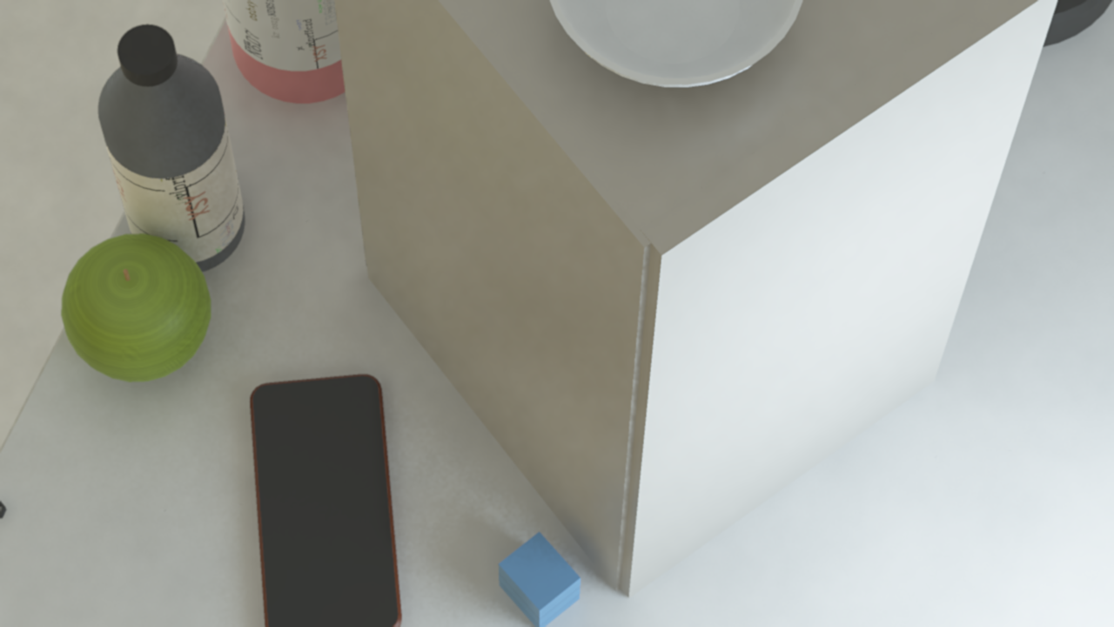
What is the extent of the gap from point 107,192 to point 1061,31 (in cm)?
92.9

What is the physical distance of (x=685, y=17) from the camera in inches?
49.58

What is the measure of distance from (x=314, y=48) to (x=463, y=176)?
1.044 ft

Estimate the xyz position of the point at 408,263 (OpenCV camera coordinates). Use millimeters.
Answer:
(-80, -27, 1593)

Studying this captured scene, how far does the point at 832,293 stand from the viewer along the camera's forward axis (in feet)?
4.640

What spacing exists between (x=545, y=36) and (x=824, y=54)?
12.0cm

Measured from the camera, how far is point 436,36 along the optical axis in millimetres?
1300

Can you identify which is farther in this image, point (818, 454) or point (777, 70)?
point (818, 454)

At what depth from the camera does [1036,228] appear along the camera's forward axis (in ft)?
5.627

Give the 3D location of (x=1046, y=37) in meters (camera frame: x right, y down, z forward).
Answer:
(0.291, -0.164, 1.750)

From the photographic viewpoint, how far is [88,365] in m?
1.675

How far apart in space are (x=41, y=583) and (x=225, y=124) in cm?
27.2

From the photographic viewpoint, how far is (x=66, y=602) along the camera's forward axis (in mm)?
1617

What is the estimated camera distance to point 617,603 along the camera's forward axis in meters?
1.619

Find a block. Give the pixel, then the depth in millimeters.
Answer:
(539, 581), 1587 millimeters

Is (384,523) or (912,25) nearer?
(912,25)

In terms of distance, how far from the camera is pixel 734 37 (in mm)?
1254
